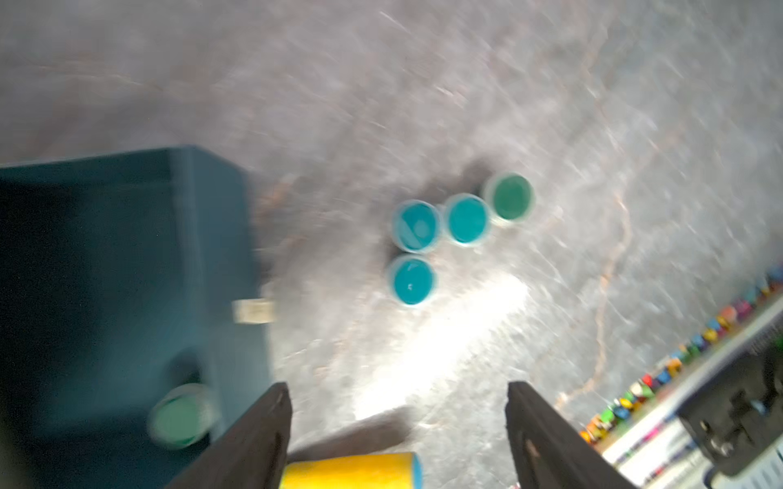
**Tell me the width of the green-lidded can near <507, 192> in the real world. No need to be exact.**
3 cm

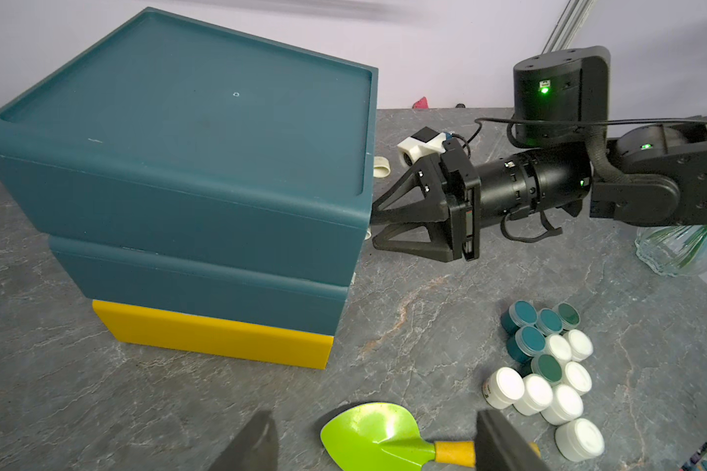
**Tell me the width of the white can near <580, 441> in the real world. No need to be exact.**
5 cm

